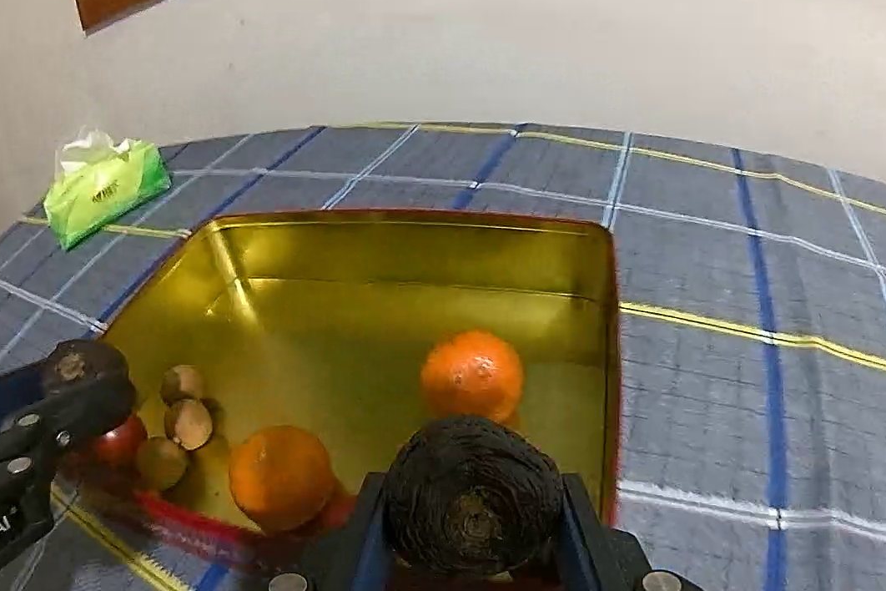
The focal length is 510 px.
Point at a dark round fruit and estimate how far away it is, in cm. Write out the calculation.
Location: (472, 499)
Edges: (383, 489), (560, 501)
Size in the image = sqrt((560 - 383)^2 + (501 - 489)^2) = 177 px
True size: about 3.7 cm
Depth = focal length * true size / size in the image = 510 * 3.7 / 177 = 10.7 cm
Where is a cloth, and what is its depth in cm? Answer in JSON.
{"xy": [875, 421], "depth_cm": 19.9}
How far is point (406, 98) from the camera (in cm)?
59.1
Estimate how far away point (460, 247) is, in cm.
26.2
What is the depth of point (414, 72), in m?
0.56
